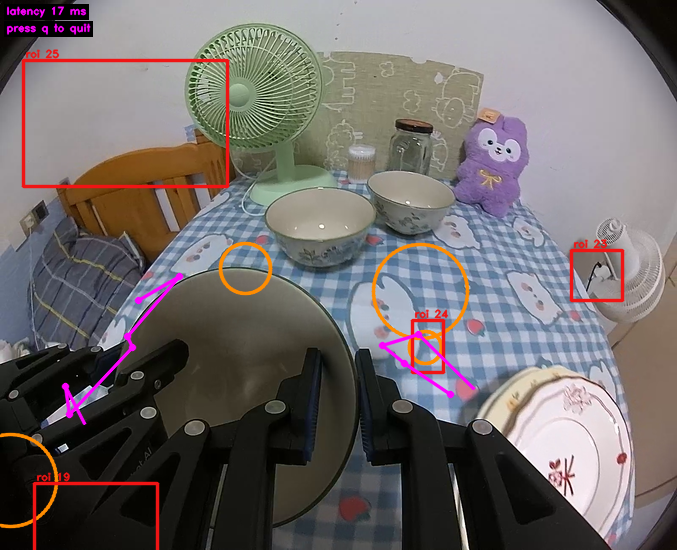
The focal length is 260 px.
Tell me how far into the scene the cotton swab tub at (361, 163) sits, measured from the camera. Roughly 457 millimetres
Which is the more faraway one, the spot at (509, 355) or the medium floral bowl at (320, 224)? The medium floral bowl at (320, 224)
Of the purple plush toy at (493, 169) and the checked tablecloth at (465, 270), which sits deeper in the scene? The purple plush toy
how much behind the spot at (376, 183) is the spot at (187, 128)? Roughly 118 millimetres
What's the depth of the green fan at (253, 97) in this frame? Roughly 261 millimetres
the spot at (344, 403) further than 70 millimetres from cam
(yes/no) Yes
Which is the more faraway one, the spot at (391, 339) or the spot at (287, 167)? The spot at (287, 167)
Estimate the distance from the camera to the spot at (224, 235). Roughly 371 millimetres
